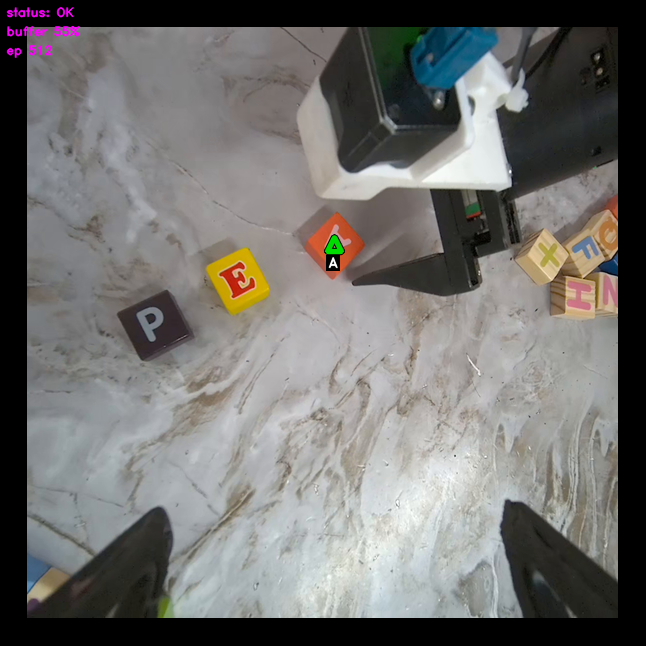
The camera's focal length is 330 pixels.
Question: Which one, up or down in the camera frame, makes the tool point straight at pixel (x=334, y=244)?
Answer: up

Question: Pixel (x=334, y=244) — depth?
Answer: about 22.1 centimetres

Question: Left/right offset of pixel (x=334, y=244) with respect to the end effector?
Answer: 0.3 centimetres left

